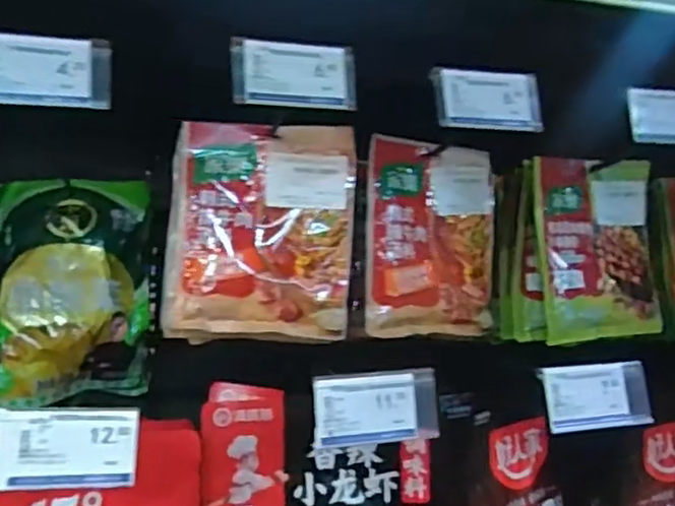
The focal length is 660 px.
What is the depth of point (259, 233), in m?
0.47
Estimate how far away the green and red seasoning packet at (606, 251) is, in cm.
57.7
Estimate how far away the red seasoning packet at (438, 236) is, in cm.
53.5
